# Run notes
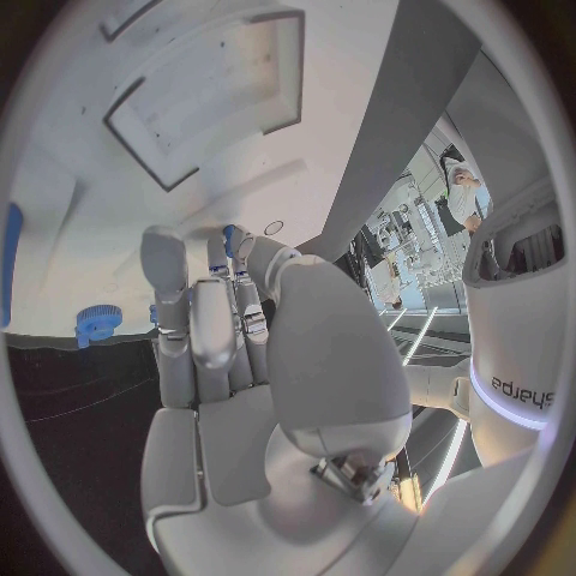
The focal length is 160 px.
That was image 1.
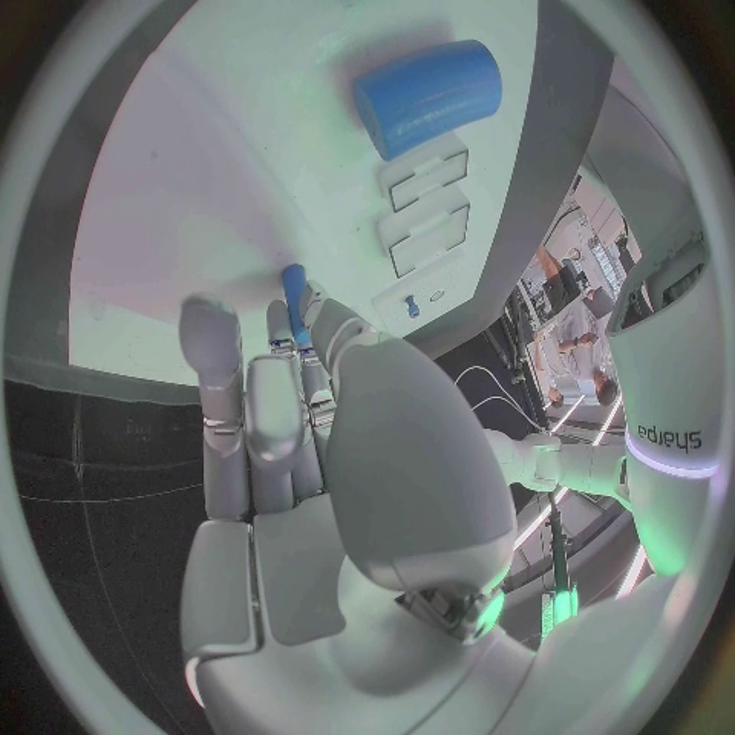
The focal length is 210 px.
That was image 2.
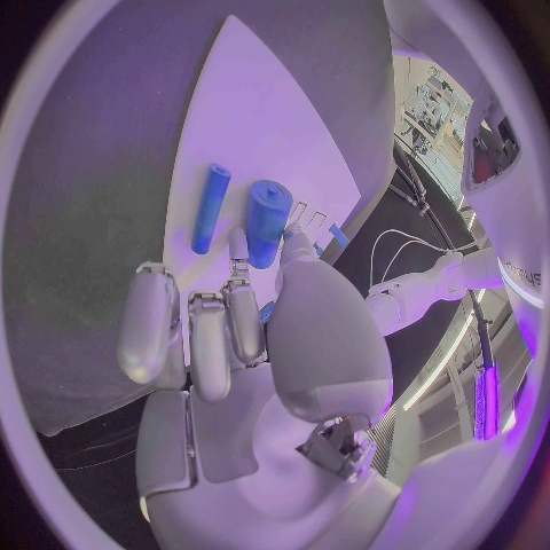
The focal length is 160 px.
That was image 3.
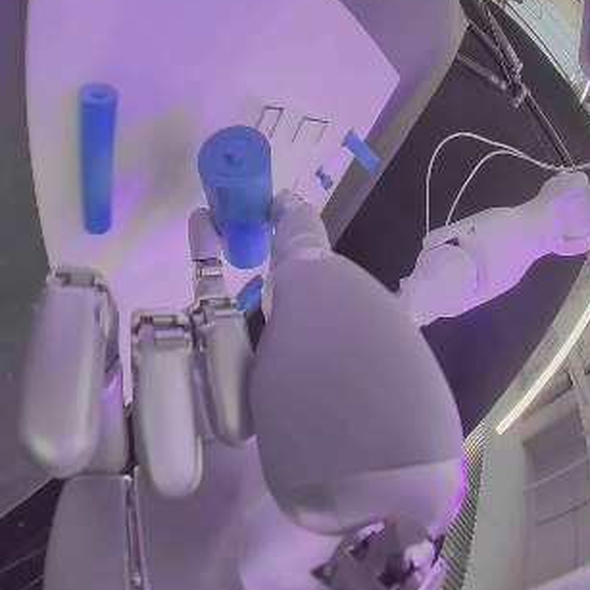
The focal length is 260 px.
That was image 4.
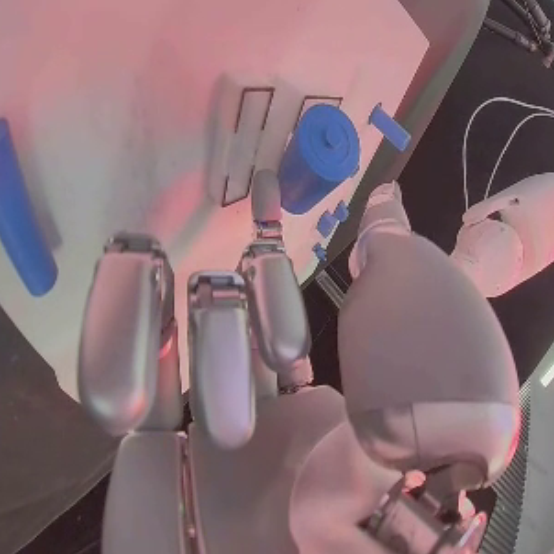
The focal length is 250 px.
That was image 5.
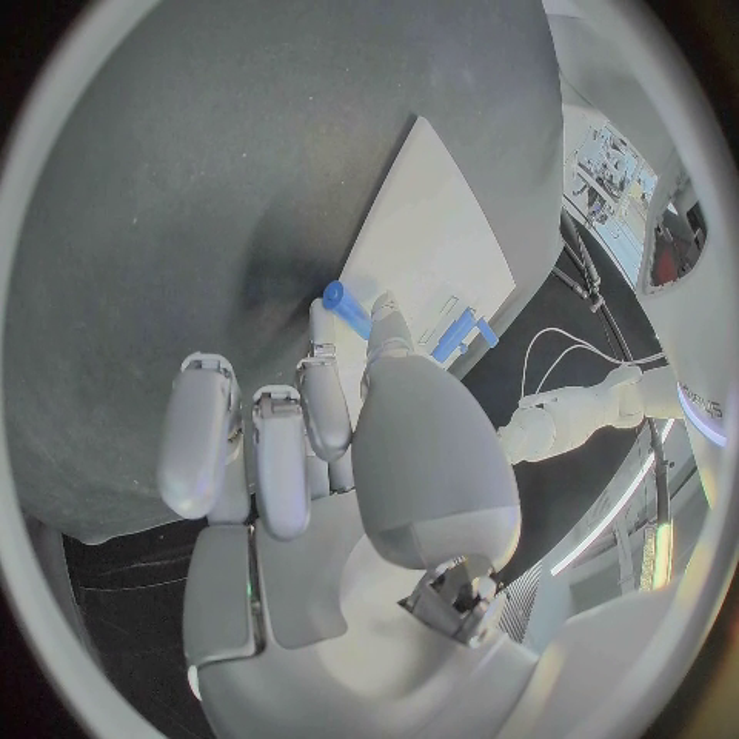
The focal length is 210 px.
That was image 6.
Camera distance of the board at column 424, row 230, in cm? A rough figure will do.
13 centimetres

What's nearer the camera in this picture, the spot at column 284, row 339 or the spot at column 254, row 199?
the spot at column 254, row 199

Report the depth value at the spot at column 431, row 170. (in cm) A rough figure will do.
10 centimetres

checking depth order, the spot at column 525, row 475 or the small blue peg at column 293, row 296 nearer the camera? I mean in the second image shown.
the small blue peg at column 293, row 296

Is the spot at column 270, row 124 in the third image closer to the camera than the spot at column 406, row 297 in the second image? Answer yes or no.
yes

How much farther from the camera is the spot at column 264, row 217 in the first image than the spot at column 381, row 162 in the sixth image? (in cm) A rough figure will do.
6 centimetres

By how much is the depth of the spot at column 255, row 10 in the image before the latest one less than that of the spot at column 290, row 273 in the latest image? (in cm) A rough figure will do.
3 centimetres

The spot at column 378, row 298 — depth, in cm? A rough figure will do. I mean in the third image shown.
34 centimetres

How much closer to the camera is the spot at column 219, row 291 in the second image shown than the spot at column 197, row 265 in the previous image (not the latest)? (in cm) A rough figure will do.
4 centimetres

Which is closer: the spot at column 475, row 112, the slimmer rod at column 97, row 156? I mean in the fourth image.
the slimmer rod at column 97, row 156

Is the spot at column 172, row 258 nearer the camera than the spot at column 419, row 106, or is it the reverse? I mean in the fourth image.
the spot at column 172, row 258

